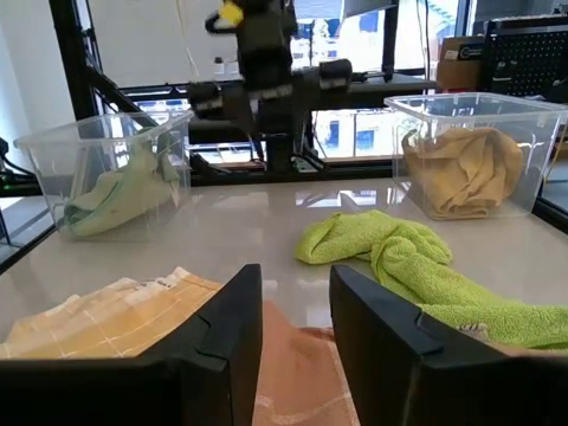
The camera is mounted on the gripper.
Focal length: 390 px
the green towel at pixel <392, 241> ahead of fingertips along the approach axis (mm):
286
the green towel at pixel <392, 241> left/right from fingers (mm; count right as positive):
129
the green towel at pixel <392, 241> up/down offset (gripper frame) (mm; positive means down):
118
